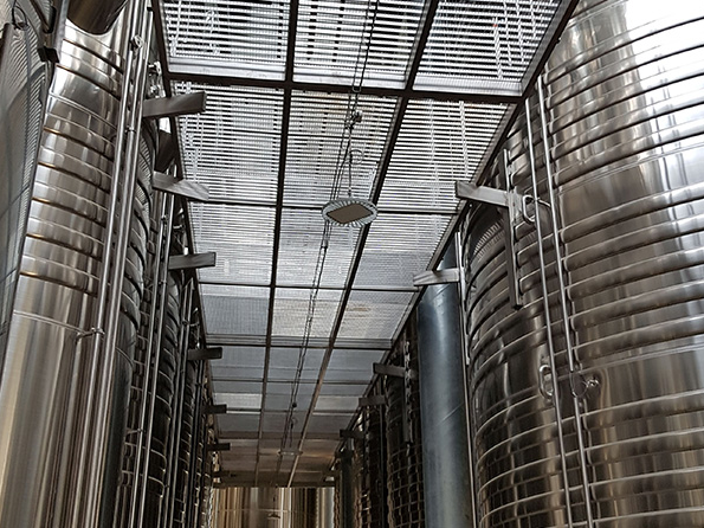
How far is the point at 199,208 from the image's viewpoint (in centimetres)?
870

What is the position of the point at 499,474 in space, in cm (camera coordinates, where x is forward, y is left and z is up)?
(620, -112, -159)

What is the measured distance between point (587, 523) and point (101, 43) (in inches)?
166

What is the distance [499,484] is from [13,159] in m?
4.57

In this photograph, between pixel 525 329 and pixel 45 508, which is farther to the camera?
pixel 525 329

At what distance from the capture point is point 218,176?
26.3 ft

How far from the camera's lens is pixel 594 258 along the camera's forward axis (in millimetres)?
5234

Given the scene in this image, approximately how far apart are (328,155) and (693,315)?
153 inches

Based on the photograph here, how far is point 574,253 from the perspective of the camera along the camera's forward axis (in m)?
5.41

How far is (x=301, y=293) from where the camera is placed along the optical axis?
35.2 ft

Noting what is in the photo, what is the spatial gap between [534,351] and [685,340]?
1291 mm

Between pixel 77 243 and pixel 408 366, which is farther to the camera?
pixel 408 366

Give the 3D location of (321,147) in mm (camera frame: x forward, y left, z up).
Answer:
(7474, 282, 1066)

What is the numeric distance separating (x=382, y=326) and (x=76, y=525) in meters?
8.28

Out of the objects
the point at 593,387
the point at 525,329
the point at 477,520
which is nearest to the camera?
the point at 593,387

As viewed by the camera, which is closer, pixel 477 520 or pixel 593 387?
pixel 593 387

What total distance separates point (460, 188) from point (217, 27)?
2.27 m

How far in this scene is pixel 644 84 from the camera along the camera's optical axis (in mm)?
5284

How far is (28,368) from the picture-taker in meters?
4.29

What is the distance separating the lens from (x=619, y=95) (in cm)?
540

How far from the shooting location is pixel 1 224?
2685 millimetres

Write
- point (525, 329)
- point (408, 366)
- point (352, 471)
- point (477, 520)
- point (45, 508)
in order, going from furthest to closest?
point (352, 471) > point (408, 366) > point (477, 520) > point (525, 329) > point (45, 508)

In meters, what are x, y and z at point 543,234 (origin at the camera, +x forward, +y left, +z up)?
(5.78, -1.35, 0.20)
